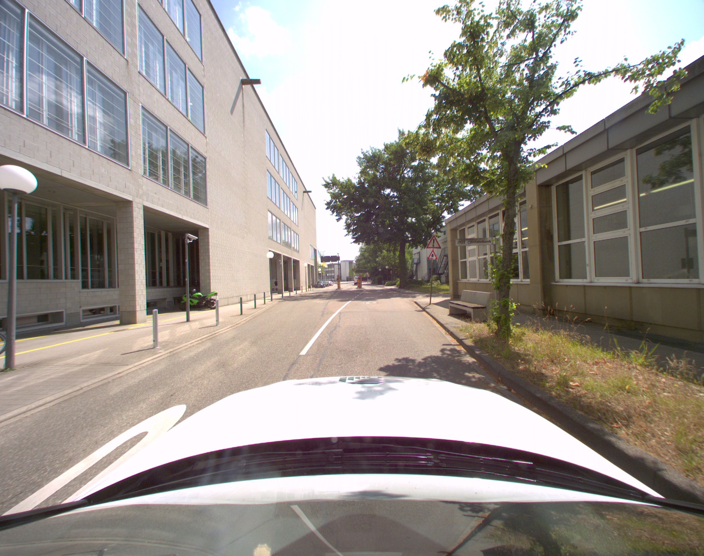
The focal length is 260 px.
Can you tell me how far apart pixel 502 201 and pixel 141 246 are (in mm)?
12671

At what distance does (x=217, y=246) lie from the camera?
16527 mm

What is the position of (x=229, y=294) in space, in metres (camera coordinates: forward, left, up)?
(17.86, 8.68, -1.25)

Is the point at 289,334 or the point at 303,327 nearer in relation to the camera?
the point at 289,334

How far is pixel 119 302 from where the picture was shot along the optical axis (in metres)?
12.4

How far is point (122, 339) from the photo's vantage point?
24.5ft

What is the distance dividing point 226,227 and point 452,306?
15.4 meters

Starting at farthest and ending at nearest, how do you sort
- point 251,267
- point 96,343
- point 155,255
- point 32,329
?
point 251,267 → point 155,255 → point 32,329 → point 96,343

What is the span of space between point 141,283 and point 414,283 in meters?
28.2

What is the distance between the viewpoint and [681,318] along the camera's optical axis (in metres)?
5.21

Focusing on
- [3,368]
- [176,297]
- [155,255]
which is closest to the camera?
[3,368]

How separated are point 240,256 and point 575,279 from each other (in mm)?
19558

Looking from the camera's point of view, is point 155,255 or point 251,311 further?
point 155,255

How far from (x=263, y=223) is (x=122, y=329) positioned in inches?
701

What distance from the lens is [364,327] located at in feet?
26.7

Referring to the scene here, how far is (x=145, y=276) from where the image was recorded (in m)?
10.7

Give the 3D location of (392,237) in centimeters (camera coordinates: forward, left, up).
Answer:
(2826, -384, 418)

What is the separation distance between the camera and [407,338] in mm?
6581

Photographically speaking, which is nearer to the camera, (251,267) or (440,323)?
(440,323)

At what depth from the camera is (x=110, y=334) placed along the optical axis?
27.7ft

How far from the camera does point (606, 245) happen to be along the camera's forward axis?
8703mm

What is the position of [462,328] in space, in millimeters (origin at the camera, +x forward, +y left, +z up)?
(6712, -2705, -1319)

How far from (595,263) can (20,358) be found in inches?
623
